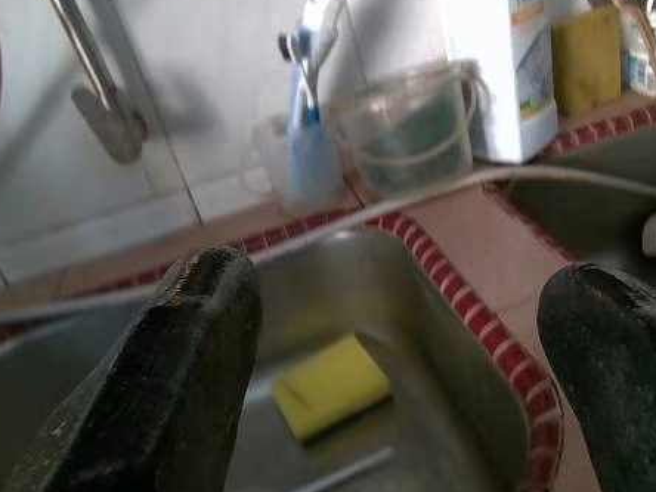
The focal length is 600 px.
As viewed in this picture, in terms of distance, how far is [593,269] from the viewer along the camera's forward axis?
95 mm

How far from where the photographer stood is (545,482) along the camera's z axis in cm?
25.6

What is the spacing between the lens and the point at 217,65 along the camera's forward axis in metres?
0.52

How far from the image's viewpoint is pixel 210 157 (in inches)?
21.90

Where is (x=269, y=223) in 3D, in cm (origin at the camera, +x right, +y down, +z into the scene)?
(-5.3, -2.1, 54.2)

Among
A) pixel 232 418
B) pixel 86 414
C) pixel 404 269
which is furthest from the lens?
pixel 404 269

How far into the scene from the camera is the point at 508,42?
1.518 ft

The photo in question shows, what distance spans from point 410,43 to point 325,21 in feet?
0.43

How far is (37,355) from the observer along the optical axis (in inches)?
19.84

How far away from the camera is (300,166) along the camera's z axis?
0.51 meters

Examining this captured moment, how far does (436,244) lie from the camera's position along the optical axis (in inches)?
17.51

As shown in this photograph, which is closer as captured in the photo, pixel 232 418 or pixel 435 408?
pixel 232 418

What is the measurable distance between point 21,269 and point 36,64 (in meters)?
0.19

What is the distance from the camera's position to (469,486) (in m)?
0.42

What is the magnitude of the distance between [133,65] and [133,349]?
486 millimetres

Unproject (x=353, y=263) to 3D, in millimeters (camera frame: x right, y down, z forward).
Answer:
(23, 15, 519)

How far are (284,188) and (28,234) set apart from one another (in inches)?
9.35

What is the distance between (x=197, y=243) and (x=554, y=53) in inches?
15.08

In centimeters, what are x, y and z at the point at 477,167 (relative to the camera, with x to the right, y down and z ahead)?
(13.4, -7.0, 52.2)

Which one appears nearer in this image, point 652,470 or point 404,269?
point 652,470

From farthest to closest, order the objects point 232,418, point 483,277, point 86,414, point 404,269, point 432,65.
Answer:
1. point 432,65
2. point 404,269
3. point 483,277
4. point 232,418
5. point 86,414

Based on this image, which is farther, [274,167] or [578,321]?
[274,167]

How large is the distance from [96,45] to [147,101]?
6.4 centimetres
